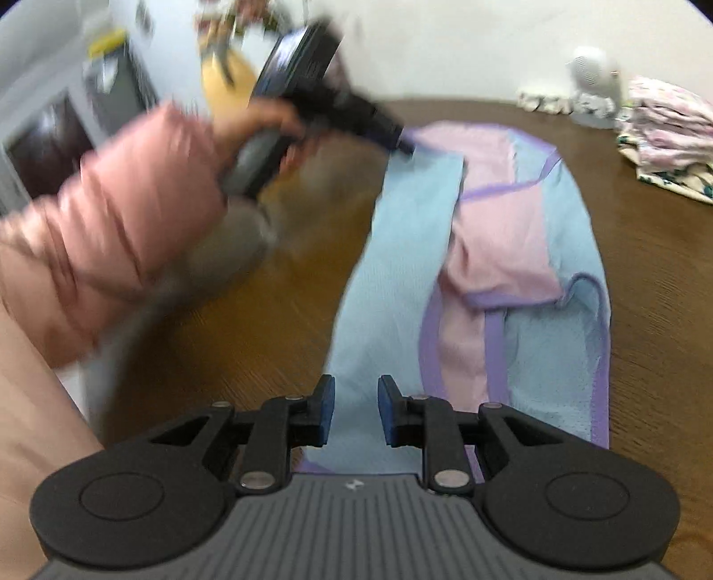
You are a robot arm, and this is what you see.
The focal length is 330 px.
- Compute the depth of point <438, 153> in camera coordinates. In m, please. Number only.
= 0.372
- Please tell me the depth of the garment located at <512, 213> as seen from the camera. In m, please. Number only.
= 0.261
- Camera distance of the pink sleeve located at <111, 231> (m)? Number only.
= 0.223
